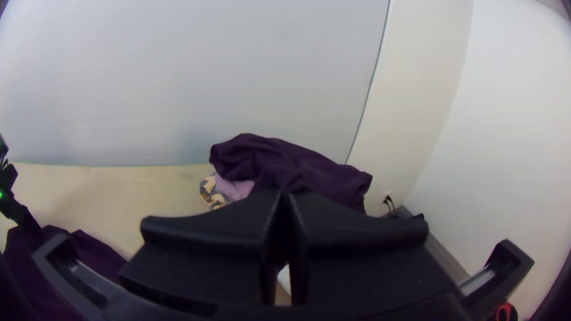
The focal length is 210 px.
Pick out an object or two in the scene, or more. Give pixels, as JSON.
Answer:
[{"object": "shirt", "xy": [98, 252]}]

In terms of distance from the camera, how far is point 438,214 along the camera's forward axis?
1238 mm

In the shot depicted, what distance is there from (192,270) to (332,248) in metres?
0.029

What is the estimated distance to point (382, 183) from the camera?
3.591ft

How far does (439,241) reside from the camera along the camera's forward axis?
3.929 ft

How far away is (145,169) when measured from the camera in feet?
1.359

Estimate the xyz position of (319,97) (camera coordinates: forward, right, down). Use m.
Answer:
(0.612, 0.103, -0.118)

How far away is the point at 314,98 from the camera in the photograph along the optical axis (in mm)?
607

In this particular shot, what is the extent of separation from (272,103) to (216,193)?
301mm

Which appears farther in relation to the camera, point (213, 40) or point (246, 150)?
point (213, 40)

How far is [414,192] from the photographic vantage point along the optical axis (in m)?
1.436

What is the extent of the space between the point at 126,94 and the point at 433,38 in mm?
1203

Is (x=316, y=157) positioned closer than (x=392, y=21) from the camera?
Yes

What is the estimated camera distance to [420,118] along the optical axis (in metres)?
0.950

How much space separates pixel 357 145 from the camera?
802 mm

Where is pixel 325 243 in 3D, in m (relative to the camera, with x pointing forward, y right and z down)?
(0.036, 0.008, 0.021)

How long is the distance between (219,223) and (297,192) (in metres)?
0.044

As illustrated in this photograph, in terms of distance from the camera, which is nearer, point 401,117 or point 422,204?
point 401,117
